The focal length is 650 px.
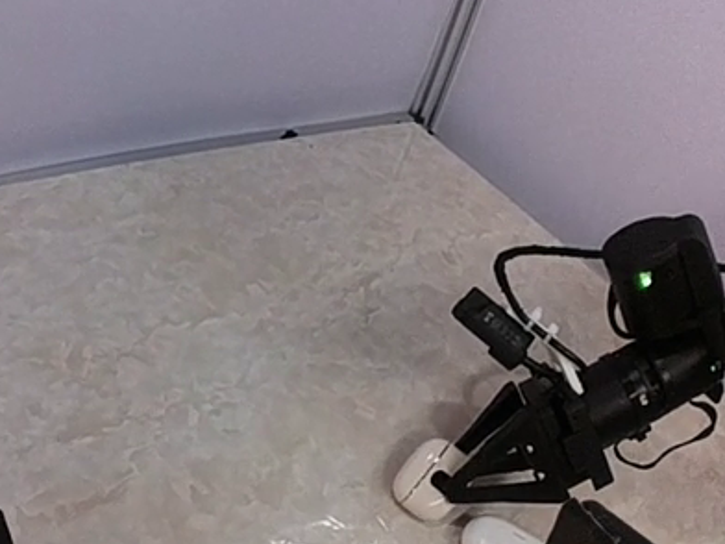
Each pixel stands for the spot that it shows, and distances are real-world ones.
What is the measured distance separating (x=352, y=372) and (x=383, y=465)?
0.279ft

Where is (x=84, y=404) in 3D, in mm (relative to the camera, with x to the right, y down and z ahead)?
(-184, 91, 404)

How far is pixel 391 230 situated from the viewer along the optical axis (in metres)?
0.673

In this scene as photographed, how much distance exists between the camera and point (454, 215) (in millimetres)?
732

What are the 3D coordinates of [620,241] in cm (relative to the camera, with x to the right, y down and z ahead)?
(16.4, -1.7, 39.5)

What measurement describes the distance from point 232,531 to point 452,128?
2.338ft

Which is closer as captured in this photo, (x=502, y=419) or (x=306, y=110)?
(x=502, y=419)

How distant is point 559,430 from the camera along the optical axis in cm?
38.8

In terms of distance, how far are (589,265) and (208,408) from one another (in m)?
0.495

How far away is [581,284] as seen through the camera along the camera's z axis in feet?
2.336

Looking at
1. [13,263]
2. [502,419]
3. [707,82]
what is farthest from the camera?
[707,82]

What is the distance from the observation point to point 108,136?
63.3 centimetres

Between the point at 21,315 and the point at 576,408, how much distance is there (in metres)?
0.389

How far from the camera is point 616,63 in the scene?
0.731 m

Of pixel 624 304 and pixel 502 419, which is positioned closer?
pixel 624 304

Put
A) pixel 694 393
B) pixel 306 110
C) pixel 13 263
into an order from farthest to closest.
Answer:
pixel 306 110 > pixel 13 263 > pixel 694 393

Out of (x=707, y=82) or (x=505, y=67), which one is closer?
(x=707, y=82)

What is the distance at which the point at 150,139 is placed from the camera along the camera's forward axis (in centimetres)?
67.4

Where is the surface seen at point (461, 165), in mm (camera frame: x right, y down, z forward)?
(130, -136, 836)

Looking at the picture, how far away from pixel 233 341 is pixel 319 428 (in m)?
0.097

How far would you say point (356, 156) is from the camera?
0.769 meters

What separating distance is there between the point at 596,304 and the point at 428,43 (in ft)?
1.407

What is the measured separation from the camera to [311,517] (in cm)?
40.2
